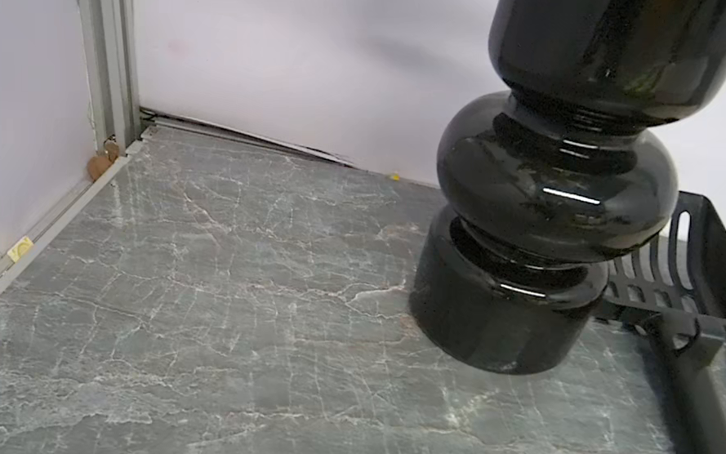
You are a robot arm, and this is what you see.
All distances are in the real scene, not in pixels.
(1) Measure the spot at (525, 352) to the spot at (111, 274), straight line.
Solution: Close to 228mm.
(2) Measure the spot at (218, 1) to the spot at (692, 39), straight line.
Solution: Close to 326mm.
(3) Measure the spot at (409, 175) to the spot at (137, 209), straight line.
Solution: Close to 220mm.
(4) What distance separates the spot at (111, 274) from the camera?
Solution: 299mm from the camera.
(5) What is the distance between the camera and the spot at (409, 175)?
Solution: It's about 470mm away.
